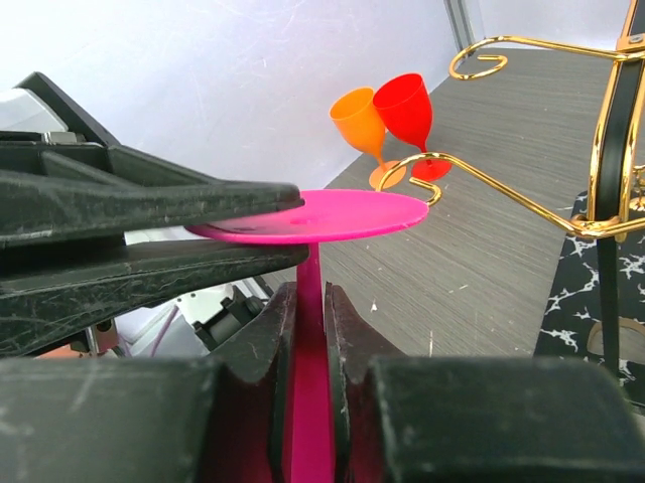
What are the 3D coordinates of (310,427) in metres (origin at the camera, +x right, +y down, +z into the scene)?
(-0.002, 0.056, 0.122)

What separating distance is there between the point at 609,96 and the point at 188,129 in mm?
641

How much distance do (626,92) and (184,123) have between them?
2.125 ft

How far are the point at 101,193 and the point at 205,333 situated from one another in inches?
17.08

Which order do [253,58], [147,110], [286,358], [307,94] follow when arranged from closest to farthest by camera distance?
[286,358] → [147,110] → [253,58] → [307,94]

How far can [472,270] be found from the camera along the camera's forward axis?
53.7cm

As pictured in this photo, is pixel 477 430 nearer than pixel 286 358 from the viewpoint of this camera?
Yes

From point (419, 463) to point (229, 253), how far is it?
74mm

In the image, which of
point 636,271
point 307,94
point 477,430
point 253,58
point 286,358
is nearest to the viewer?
point 477,430

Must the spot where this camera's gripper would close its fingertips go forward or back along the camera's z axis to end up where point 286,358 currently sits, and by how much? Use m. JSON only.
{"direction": "back", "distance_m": 0.057}

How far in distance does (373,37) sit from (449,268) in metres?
0.533

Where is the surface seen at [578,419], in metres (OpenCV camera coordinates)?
(0.021, 0.014, 0.031)

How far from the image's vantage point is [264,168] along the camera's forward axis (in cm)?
81.9

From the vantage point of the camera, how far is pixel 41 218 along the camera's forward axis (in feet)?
0.276

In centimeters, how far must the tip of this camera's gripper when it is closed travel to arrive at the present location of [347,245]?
54.4

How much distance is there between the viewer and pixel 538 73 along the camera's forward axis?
728 mm

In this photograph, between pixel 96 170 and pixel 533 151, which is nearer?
pixel 96 170

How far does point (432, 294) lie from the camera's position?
54.4 cm

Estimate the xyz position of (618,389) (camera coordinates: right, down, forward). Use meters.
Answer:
(0.025, 0.012, 0.033)

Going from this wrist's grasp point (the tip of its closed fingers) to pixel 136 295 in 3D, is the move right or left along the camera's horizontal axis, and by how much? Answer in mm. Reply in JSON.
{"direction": "left", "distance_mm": 41}

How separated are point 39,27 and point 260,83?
0.342m

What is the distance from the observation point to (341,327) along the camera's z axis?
100 millimetres

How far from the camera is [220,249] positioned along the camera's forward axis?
0.317 ft

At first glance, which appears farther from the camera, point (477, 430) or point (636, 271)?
point (636, 271)

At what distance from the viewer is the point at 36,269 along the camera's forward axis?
9.0 centimetres

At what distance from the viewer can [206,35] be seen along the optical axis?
664mm

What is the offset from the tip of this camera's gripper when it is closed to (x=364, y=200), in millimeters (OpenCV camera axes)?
(19, -34, -10)
